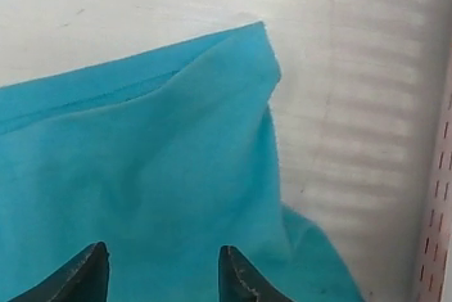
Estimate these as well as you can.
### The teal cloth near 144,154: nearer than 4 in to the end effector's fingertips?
Yes.

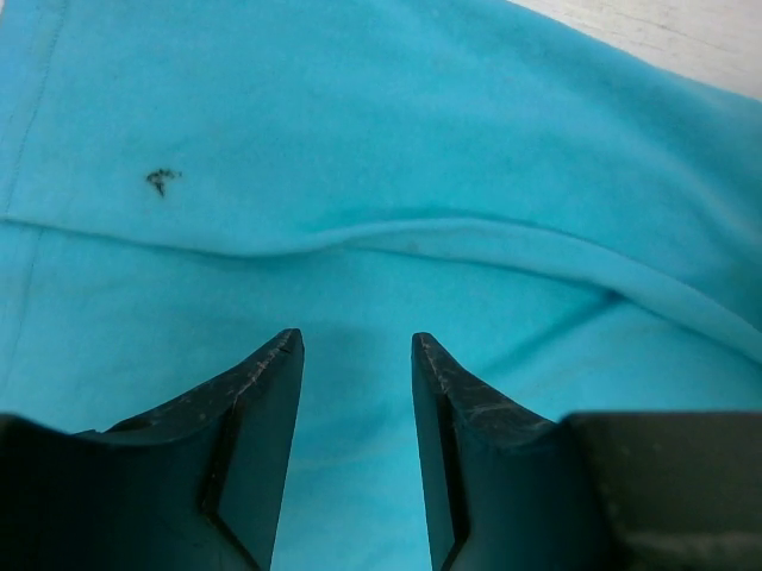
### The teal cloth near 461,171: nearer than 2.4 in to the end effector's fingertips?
No.

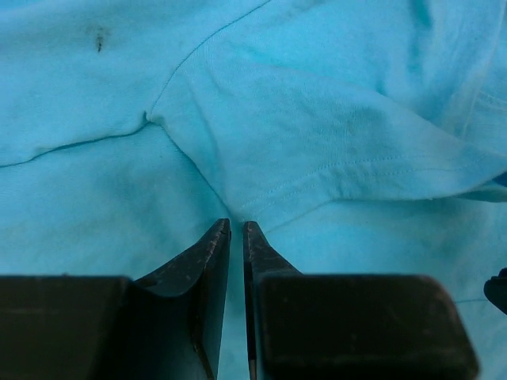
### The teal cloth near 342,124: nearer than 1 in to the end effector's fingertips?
No.

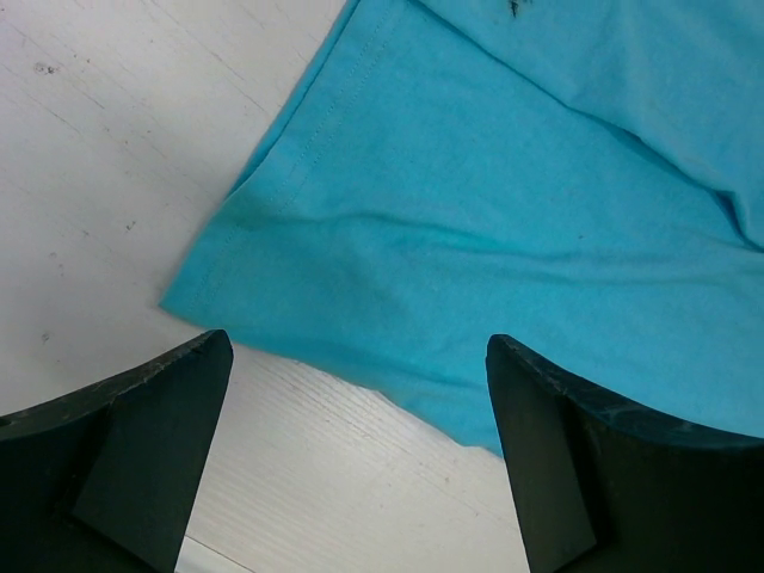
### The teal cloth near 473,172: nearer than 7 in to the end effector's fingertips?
Yes.

